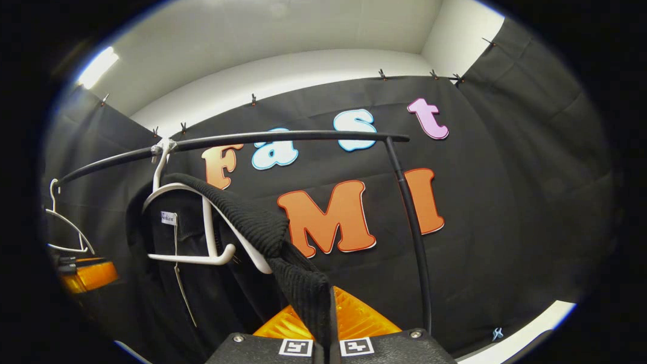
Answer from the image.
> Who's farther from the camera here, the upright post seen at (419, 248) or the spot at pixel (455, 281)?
spot at pixel (455, 281)
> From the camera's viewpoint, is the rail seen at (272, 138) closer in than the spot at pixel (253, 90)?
Yes.
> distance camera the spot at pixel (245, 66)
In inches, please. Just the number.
72.3
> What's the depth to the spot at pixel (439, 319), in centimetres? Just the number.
54.5
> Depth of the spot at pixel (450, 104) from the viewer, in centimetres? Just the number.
90.1
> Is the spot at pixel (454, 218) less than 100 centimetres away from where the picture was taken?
Yes.
